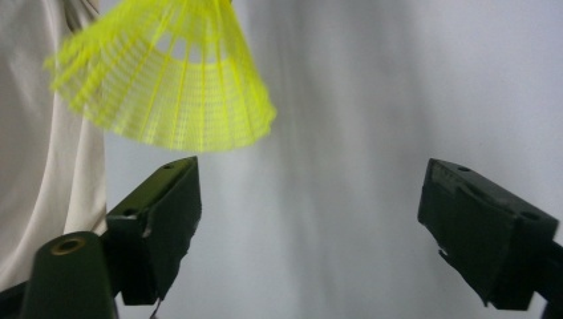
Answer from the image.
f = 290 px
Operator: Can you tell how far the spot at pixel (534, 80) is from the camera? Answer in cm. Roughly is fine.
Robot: 17 centimetres
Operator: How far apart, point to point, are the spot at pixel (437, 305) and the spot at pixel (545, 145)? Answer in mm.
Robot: 111 millimetres
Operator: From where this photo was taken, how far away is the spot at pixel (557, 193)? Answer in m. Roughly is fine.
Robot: 0.16 metres
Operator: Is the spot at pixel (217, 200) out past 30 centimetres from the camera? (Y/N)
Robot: N
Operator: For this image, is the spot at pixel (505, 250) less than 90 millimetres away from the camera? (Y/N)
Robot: Y
